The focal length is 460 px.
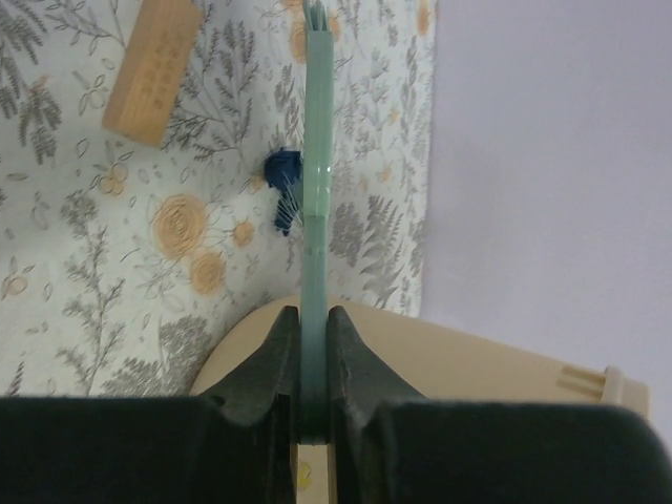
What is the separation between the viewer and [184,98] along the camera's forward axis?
0.253 m

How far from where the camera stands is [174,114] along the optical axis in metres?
0.250

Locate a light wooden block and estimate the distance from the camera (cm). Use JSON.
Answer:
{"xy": [150, 68], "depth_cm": 21.6}

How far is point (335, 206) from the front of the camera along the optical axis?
1.341 feet

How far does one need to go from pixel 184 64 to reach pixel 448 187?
40.3 cm

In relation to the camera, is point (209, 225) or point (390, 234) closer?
point (209, 225)

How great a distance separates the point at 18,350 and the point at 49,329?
0.016 m

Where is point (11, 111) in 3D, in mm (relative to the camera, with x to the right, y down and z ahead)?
(-136, -59, 183)

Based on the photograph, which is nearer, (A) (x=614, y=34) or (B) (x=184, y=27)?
(B) (x=184, y=27)

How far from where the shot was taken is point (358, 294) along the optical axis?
48.9 centimetres

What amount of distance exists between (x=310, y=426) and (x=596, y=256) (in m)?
0.489

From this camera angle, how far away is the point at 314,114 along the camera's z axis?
152 millimetres

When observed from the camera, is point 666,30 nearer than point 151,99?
No

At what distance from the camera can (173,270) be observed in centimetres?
27.4

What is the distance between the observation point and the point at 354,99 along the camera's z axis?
0.396 m

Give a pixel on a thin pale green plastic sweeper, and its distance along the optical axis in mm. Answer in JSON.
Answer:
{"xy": [318, 158], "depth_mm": 152}

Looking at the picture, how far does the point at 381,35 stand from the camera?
410 millimetres

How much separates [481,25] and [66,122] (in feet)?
1.385

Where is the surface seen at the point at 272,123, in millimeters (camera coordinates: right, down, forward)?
(-45, -90, 318)
